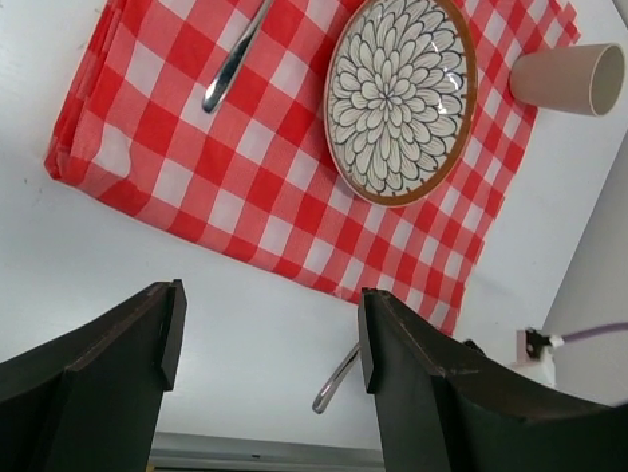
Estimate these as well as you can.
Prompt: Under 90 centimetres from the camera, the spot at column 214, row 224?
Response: Yes

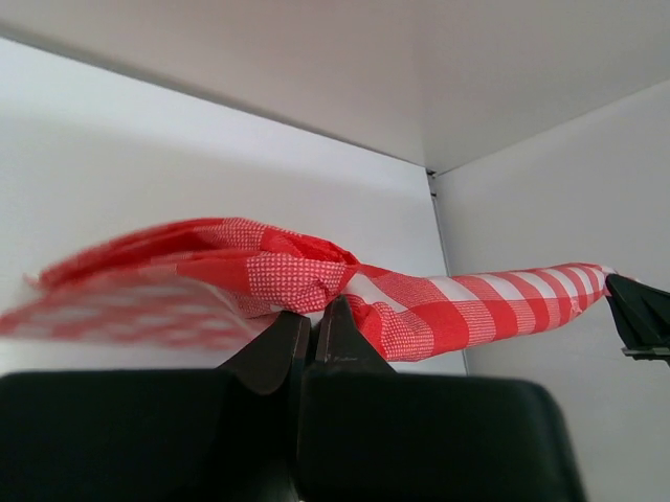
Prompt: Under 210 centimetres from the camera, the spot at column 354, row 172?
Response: Yes

